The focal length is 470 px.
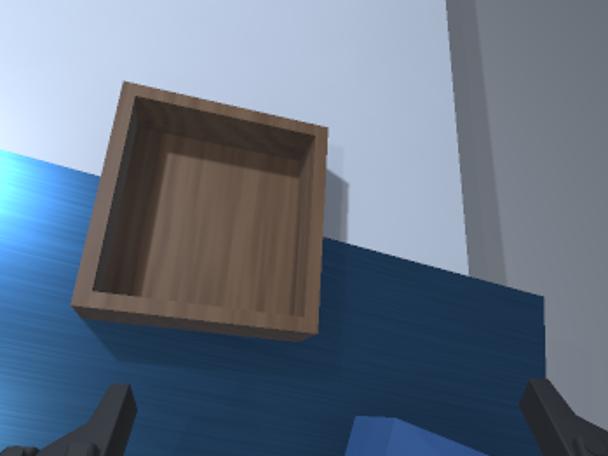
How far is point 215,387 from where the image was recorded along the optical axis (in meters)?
0.214

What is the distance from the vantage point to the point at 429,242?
277mm

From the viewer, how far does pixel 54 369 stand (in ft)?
0.649

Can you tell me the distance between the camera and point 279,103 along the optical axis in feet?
0.918

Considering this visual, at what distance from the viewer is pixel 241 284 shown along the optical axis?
0.232 metres

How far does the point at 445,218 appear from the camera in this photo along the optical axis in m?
0.287

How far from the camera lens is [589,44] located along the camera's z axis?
1.640 metres

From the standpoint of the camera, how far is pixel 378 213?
274mm

